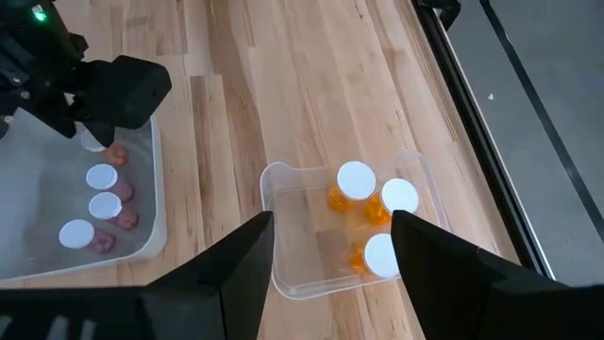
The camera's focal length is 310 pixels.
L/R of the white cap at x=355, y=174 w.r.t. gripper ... right
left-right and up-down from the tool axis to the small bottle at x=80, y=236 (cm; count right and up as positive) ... [-22.1, -10.0]
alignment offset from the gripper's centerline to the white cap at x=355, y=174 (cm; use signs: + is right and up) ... [4.1, -7.1]
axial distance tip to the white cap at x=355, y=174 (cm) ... 22.6
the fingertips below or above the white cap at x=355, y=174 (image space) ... below
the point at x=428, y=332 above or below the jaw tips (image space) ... below
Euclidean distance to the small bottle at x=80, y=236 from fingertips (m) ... 0.280
